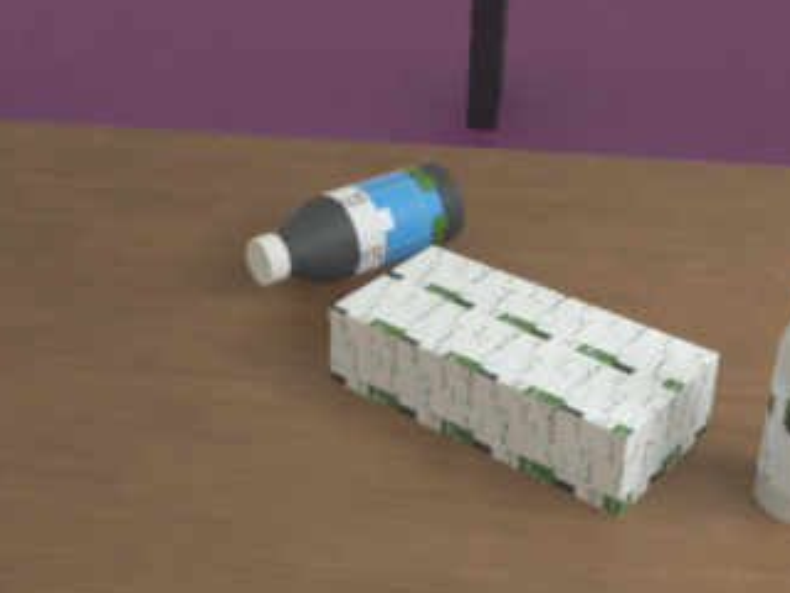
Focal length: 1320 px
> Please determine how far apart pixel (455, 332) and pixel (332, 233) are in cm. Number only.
14.2
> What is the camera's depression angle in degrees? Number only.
30
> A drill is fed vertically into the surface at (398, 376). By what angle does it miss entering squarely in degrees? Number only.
90
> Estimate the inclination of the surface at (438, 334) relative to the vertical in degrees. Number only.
90
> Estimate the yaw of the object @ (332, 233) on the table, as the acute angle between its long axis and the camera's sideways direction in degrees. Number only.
37
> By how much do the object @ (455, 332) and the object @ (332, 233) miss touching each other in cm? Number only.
4.9
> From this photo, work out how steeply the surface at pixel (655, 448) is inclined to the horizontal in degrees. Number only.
90
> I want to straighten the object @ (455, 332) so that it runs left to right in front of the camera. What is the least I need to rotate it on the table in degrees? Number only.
39
